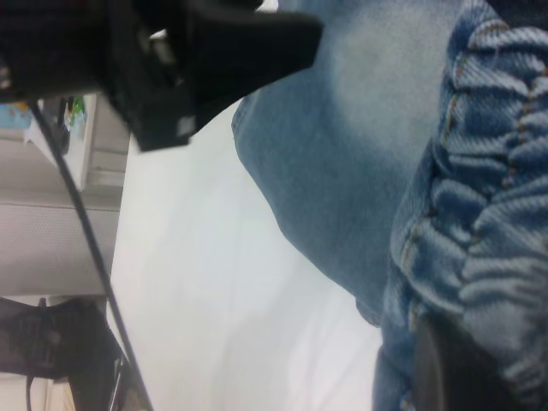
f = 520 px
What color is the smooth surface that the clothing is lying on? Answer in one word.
White
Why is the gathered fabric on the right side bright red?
The gathered fabric on the right isn't red; it is blue.
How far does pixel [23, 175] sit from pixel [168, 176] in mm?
3150 millimeters
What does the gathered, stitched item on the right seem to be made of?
Denim fabric
